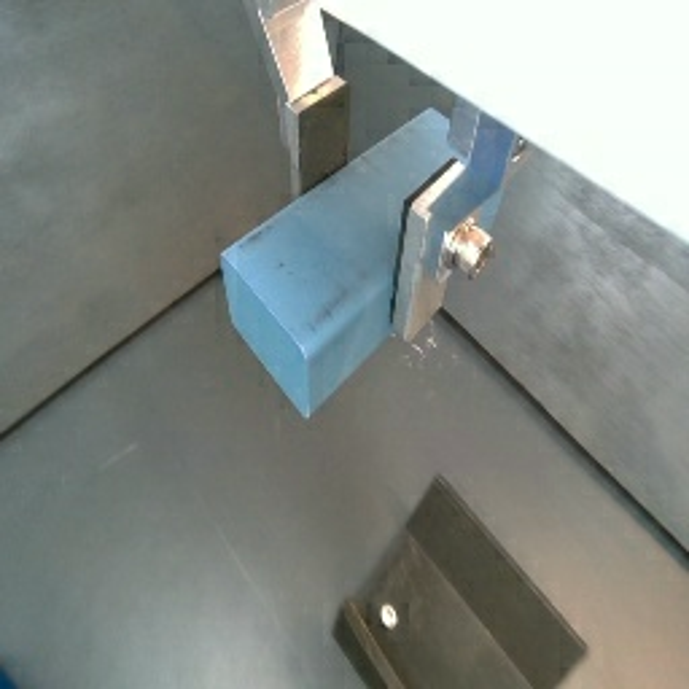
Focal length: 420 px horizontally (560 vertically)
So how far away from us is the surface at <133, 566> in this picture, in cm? 29.3
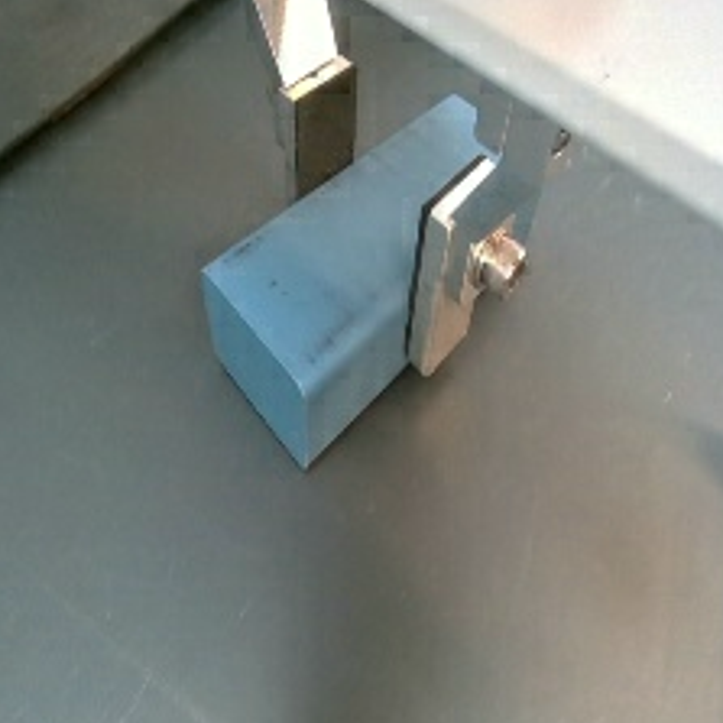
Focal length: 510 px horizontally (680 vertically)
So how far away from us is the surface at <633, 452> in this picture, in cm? 14.1
